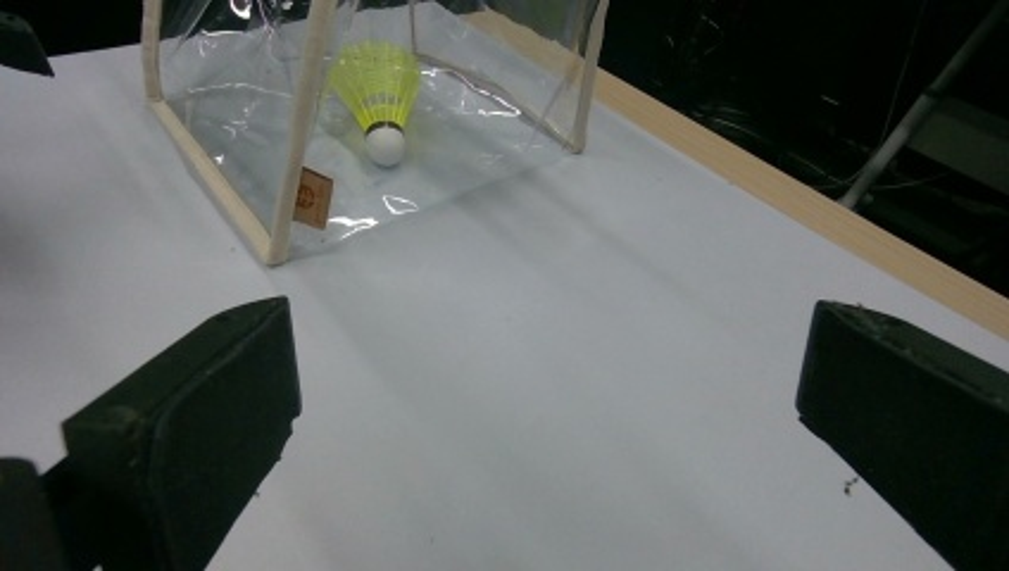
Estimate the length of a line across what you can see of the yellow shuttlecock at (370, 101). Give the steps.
Actual span: about 5.5 cm
Edges: (339, 94), (411, 110)
Span in pixels = sqrt((411 - 339)^2 + (110 - 94)^2) = 74 px
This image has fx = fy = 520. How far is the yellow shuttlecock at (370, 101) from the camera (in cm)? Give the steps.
Depth = focal length * actual span / span in pixels = 520 * 5.5 / 74 = 38.6 cm
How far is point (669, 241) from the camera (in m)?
0.34
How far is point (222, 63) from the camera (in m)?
0.39
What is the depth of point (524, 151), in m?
0.40
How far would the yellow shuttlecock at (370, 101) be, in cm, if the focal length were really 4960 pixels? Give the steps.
Depth = focal length * actual span / span in pixels = 4960 * 5.5 / 74 = 368.6 cm
